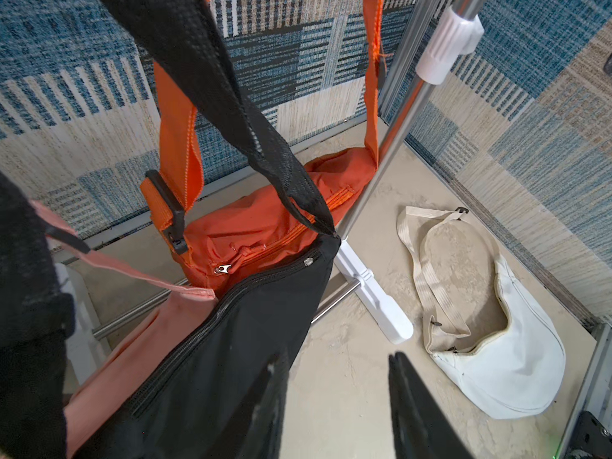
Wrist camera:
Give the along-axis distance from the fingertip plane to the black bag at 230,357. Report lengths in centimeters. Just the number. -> 11.7
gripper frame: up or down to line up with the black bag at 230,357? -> down
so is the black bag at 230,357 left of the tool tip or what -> Yes.
